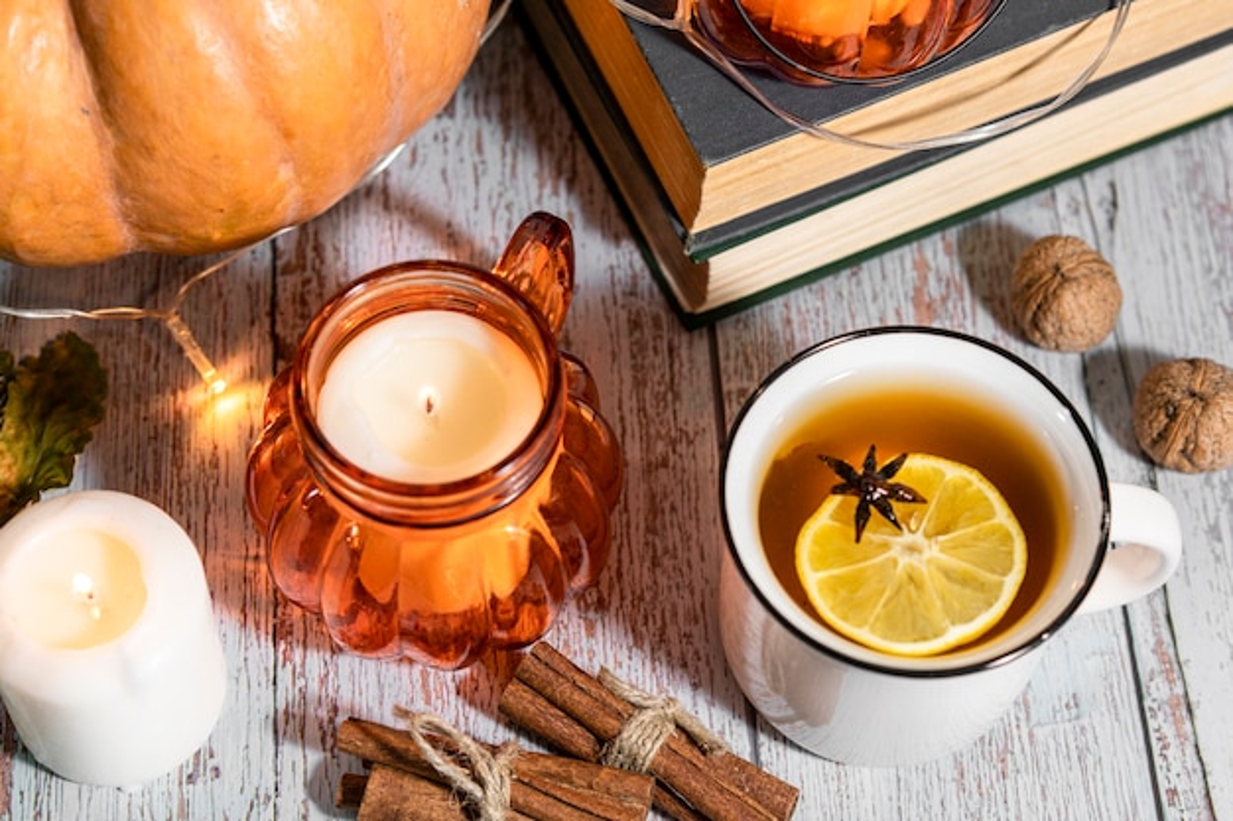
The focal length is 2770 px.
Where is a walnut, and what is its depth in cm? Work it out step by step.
Location: (1064, 294)
Edge pixels: (1038, 241), (1090, 347)
Size in pixels = sqrt((1090 - 1038)^2 + (347 - 241)^2) = 118 px
Actual size ≈ 3.2 cm
Distance from the camera = focal length * actual size / size in pixels = 2770 * 3.2 / 118 = 75.1 cm
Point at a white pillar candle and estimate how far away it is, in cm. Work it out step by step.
Location: (428, 398)
Edge pixels: (318, 406), (540, 388)
Size in pixels = sqrt((540 - 318)^2 + (406 - 388)^2) = 223 px
Actual size ≈ 5.5 cm
Distance from the camera = focal length * actual size / size in pixels = 2770 * 5.5 / 223 = 68.3 cm
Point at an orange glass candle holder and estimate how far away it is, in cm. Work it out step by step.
Location: (434, 493)
Edge pixels: (387, 654), (532, 217)
Size in pixels = sqrt((532 - 387)^2 + (654 - 217)^2) = 460 px
Actual size ≈ 11.4 cm
Distance from the camera = focal length * actual size / size in pixels = 2770 * 11.4 / 460 = 68.6 cm
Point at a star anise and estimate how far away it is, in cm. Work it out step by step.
Location: (873, 487)
Edge pixels: (818, 457), (920, 503)
Size in pixels = sqrt((920 - 818)^2 + (503 - 457)^2) = 112 px
Actual size ≈ 2.7 cm
Distance from the camera = focal length * actual size / size in pixels = 2770 * 2.7 / 112 = 66.8 cm
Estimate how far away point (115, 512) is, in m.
0.670
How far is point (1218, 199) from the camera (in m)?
0.783
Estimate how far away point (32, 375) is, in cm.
72.3
